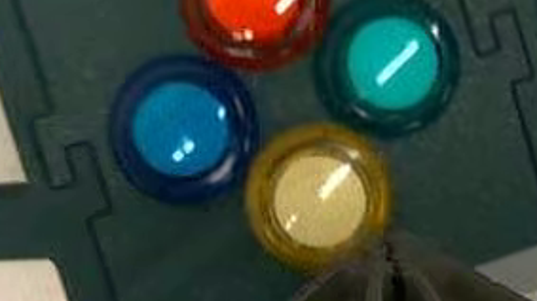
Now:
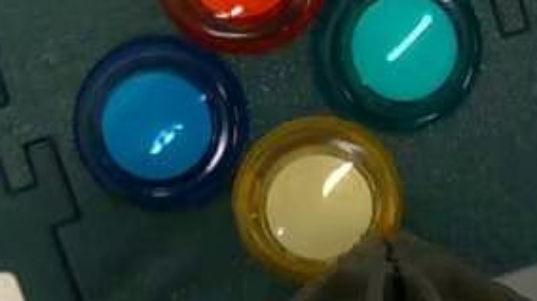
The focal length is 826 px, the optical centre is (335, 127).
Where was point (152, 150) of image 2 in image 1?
[177, 152]
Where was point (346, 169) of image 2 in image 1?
[344, 170]
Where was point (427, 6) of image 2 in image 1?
[413, 29]
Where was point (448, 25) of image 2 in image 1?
[430, 45]
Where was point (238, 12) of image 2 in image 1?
[250, 34]
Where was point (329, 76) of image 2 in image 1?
[329, 89]
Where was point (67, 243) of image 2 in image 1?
[100, 233]
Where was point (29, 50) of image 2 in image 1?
[71, 66]
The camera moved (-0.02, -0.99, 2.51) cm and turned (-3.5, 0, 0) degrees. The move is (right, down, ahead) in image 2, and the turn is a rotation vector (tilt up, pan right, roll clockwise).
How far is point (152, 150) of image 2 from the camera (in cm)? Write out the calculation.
In image 1: (177, 152)
Lens distortion: small
Without the rotation = (177, 152) rotated by (3.5, 0, 0) degrees = (177, 102)
Disparity in y = 102 − 150 = -48 px
Pixels from centre = 102 − 127 = -25 px
Depth = (focal length × move down − pixels from centre × move ahead) / disparity = (826 × (-0.99) − (-25) × 2.51) / (-48) = (-817.74 − (-62.75)) / (-48) = -754.99 / (-48) = 15.7 cm
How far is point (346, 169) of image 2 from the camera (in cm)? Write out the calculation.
In image 1: (344, 170)
Lens distortion: small
Without the rotation = (344, 170) rotated by (3.5, 0, 0) degrees = (344, 120)
Disparity in y = 120 − 169 = -49 px
Pixels from centre = 120 − 127 = -7 px
Depth = (focal length × move down − pixels from centre × move ahead) / disparity = (826 × (-0.99) − (-7) × 2.51) / (-49) = (-817.74 − (-17.57)) / (-49) = -800.17 / (-49) = 16.3 cm
